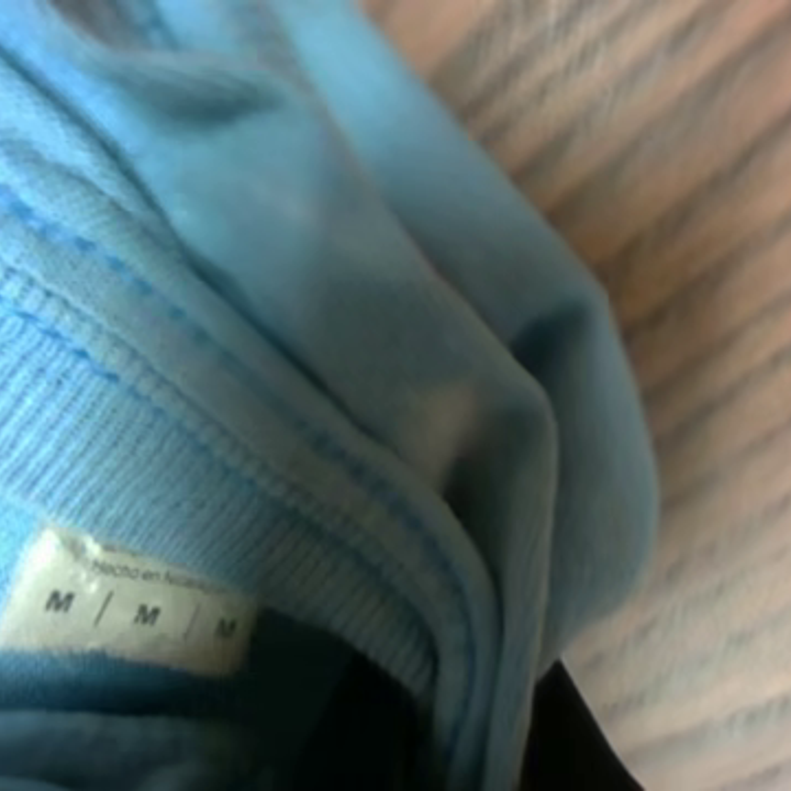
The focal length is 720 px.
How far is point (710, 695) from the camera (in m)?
0.101
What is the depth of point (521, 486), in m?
0.084
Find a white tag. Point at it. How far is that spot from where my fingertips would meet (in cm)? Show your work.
Where the fingertips would meet: at (463, 649), depth ~ 9.5 cm
White tag: at (104, 600), depth ~ 8.4 cm
Forward = object depth - fingertip depth = 8.4 - 9.5 = -1.1 cm
Right of the fingertips ~ -4.2 cm
Down from the fingertips ~ -1.0 cm
Distance = sqrt(forward**2 + right**2 + down**2) = sqrt((-1.1)**2 + (-4.2)**2 + (-1.0)**2) = 4.5 cm
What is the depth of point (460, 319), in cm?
8.4
